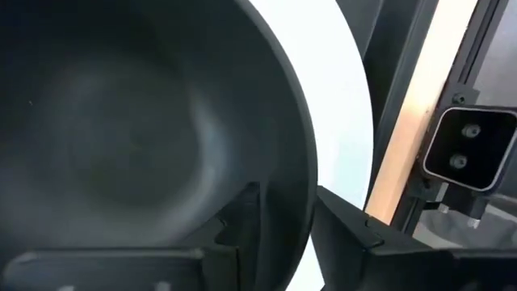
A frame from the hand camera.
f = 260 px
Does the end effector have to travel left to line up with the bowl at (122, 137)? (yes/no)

yes

